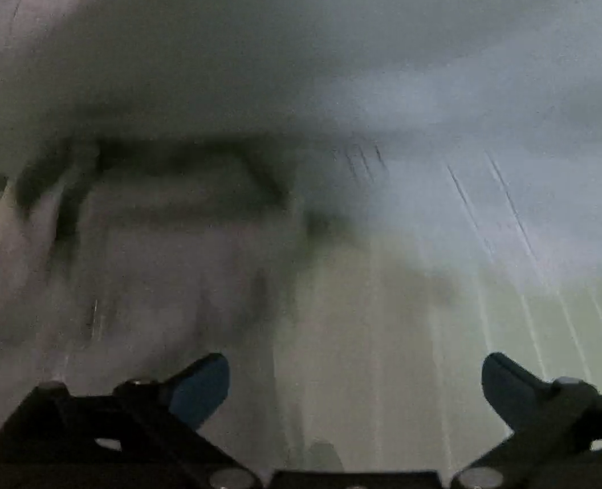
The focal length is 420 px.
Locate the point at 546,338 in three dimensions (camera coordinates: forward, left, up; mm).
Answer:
(277, -184, -72)

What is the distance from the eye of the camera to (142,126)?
0.996 feet

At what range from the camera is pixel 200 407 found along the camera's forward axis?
111 mm

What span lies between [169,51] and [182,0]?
1.47 inches

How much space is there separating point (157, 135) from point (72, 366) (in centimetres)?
18.4

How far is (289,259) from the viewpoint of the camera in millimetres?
313

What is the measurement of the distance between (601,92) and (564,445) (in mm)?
300

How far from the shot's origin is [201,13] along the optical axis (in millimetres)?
238

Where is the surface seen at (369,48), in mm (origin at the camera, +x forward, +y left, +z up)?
(249, -40, 126)

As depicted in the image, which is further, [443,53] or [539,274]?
[539,274]

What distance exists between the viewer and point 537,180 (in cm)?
31.3

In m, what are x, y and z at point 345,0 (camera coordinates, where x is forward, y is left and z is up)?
(0.229, -0.023, 0.150)

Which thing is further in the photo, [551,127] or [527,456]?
[551,127]

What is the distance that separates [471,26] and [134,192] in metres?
0.270

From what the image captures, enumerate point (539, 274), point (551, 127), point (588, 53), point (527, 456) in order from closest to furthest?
point (527, 456), point (588, 53), point (551, 127), point (539, 274)

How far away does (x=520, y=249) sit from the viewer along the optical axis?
0.352 m

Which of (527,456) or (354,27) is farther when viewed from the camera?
(354,27)

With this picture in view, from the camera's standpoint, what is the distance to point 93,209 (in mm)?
293

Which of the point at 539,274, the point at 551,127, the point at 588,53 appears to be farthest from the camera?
the point at 539,274

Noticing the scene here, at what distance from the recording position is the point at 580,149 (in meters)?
0.286

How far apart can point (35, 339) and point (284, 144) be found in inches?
8.31

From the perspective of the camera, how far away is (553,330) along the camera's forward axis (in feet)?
0.932

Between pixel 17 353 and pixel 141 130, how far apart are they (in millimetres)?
188
